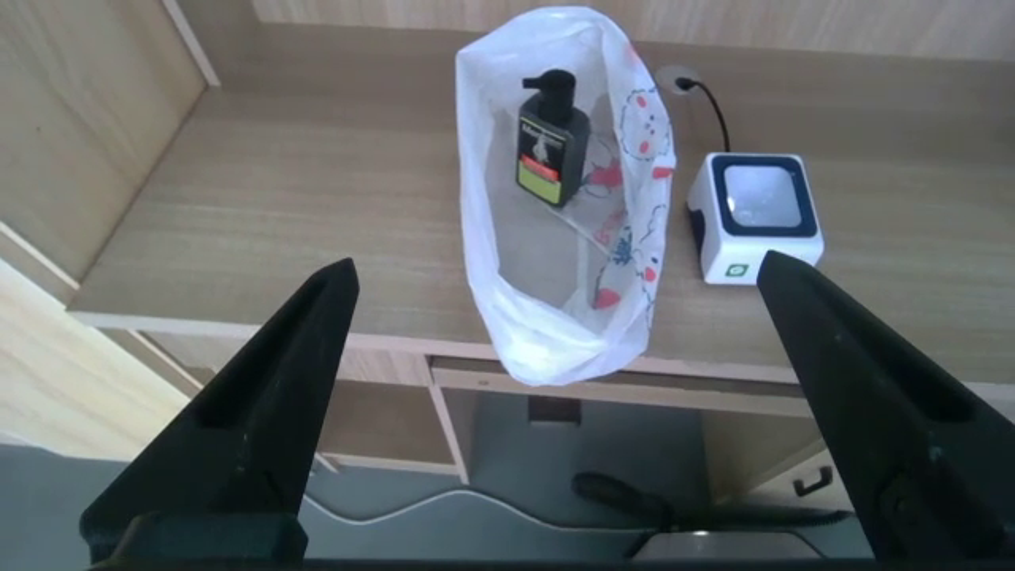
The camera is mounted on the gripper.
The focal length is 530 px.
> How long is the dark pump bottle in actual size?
I make the dark pump bottle about 12.3 cm.
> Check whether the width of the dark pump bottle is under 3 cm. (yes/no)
No.
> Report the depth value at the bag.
The bag sits about 47.9 cm away.
